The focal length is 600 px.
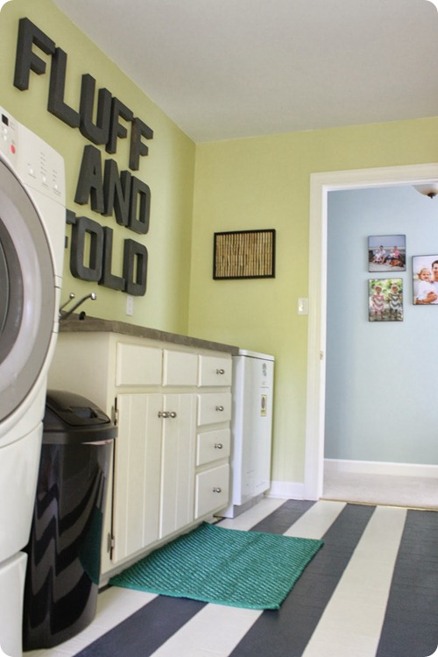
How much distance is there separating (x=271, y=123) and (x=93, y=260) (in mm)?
1583

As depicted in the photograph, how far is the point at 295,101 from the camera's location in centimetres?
338

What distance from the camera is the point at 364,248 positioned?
5023 millimetres

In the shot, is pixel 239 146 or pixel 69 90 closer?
pixel 69 90

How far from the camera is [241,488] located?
2.95 metres

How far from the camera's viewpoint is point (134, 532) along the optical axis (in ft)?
6.31

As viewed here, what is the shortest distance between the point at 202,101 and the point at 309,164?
2.58ft

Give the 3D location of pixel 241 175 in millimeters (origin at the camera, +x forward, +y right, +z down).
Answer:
(3891, 144, -988)

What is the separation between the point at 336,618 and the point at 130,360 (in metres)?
0.97

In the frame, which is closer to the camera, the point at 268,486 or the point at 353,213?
the point at 268,486

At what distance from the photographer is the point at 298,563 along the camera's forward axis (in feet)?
7.13

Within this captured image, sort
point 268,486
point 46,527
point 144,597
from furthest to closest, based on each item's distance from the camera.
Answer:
point 268,486 > point 144,597 > point 46,527

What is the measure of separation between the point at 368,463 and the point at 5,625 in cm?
398

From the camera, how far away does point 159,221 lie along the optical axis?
350 cm

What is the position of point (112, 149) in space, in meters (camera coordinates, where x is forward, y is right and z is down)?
(2.91, -0.51, -0.86)

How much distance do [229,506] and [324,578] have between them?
3.12 ft

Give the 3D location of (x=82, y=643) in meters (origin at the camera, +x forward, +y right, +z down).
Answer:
(1.46, -0.33, 0.76)

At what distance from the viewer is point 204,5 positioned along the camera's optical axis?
99.2 inches

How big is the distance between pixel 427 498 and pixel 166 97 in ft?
9.22

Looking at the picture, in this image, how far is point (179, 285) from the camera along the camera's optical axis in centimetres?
376

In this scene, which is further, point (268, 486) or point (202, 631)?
point (268, 486)

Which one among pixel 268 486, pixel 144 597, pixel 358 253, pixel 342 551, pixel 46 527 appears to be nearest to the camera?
pixel 46 527

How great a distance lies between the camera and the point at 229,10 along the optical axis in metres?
2.54
